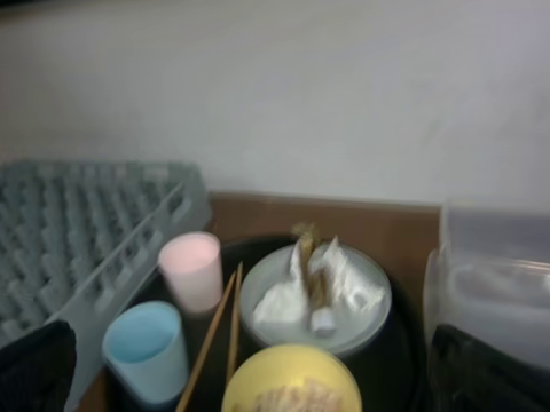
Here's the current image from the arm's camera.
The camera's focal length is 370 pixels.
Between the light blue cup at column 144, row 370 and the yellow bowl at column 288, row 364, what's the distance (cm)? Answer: 14.1 centimetres
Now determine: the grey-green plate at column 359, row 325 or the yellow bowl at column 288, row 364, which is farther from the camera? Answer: the grey-green plate
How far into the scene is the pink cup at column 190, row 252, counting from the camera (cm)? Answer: 49.7 centimetres
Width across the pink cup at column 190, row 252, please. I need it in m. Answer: 0.070 metres
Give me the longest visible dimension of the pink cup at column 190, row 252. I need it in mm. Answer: 103 millimetres
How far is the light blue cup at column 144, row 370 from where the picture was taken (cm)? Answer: 34.5 centimetres
